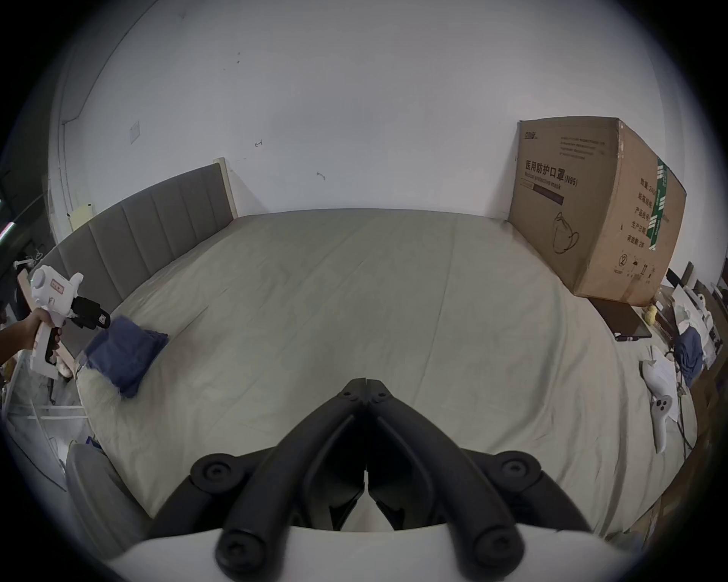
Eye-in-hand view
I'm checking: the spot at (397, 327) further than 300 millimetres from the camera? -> yes
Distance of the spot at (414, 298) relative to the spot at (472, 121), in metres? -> about 0.862 metres
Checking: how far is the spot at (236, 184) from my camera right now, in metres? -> about 1.016 metres
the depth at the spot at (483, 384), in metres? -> about 0.265 metres
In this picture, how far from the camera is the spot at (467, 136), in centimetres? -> about 70.9 centimetres
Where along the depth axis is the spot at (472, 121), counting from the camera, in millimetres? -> about 659 millimetres
